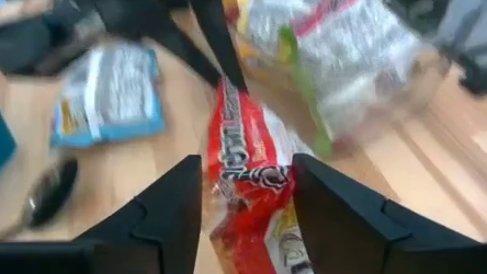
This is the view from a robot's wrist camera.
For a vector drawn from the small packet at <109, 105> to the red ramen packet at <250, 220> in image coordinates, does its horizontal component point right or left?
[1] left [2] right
2
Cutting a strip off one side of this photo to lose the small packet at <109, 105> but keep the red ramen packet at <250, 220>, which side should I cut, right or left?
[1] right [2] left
2
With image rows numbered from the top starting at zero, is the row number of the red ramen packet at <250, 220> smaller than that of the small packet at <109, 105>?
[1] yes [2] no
2
